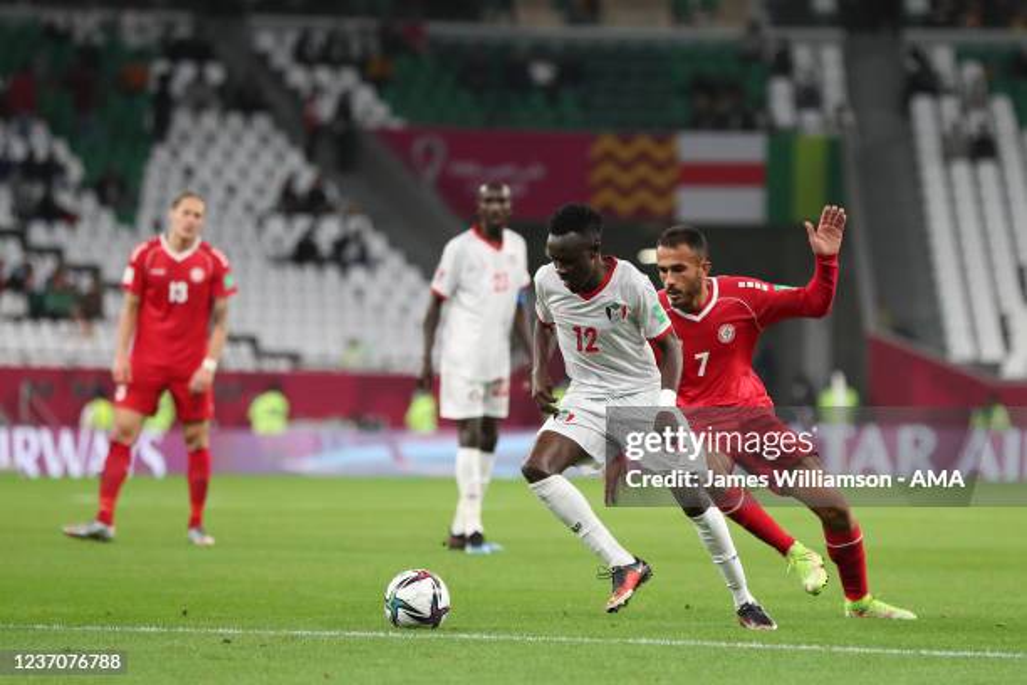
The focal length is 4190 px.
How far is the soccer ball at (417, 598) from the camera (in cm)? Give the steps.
Opposite edges: (383, 600), (451, 600)
Real size ≈ 30.1 cm
Apparent size = 451 - 383 = 68 px
Depth = focal length * real size / apparent size = 4190 * 30.1 / 68 = 1854.7 cm
